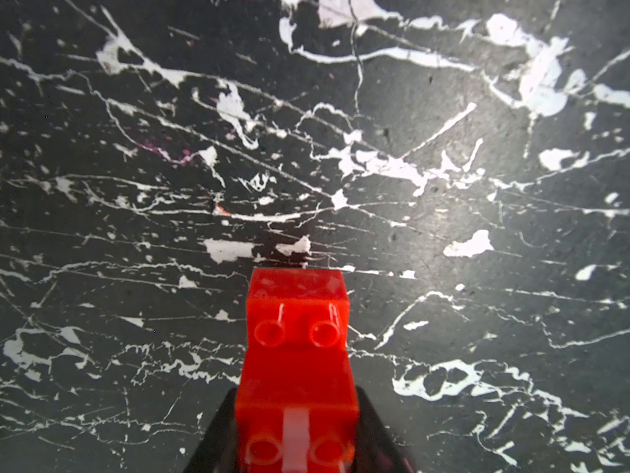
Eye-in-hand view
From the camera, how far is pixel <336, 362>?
3.3 inches
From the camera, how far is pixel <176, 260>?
4.8 inches
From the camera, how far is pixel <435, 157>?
4.5 inches
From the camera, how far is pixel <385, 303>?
5.4 inches
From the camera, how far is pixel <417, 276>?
5.2 inches
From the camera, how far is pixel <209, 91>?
3.9 inches
